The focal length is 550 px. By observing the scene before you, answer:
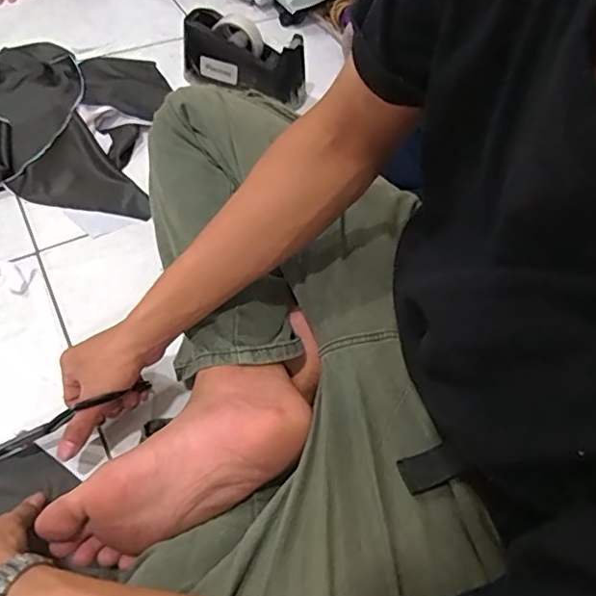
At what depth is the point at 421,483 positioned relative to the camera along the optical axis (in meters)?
0.416

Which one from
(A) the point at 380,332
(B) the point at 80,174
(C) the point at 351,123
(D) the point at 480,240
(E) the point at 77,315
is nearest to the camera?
(D) the point at 480,240

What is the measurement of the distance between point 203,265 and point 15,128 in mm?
436

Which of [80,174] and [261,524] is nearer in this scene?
[261,524]

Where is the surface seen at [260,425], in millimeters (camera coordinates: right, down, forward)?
(-30, 101, 443)

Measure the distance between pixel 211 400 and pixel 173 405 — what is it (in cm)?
12.5

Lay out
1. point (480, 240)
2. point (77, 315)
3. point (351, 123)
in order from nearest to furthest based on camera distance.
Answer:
1. point (480, 240)
2. point (351, 123)
3. point (77, 315)

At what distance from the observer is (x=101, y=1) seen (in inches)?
40.68

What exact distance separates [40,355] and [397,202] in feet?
1.382

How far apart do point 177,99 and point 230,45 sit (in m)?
0.263

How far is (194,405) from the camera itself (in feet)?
1.537

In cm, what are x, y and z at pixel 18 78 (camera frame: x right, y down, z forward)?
(-40.4, -31.7, 76.9)

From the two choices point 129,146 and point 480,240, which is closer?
point 480,240

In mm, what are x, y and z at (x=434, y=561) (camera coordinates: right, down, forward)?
(92, 179, 390)

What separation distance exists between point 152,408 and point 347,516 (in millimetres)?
250

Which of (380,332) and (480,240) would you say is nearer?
(480,240)

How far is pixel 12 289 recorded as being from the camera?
0.637 metres

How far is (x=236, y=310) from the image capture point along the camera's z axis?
51.8cm

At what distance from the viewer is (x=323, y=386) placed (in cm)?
47.6

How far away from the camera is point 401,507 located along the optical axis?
41.2cm

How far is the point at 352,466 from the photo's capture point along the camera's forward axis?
429 mm

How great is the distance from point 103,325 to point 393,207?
35.4cm

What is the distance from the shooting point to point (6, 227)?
0.688 m
